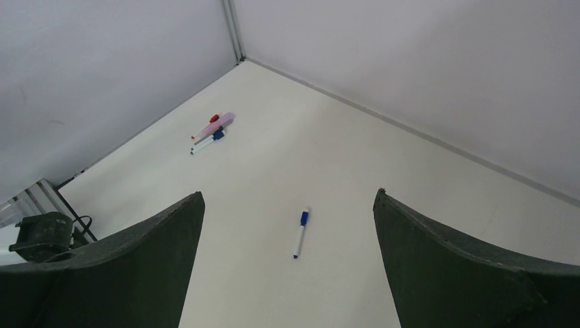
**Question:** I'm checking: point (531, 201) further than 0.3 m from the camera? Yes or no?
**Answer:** Yes

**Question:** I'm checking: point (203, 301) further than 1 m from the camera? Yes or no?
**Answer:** No

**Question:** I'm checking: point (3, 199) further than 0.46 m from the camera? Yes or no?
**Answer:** Yes

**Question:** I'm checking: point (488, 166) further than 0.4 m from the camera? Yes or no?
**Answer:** Yes

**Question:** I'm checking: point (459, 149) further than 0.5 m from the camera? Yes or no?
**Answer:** Yes

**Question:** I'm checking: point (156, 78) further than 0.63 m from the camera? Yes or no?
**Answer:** Yes

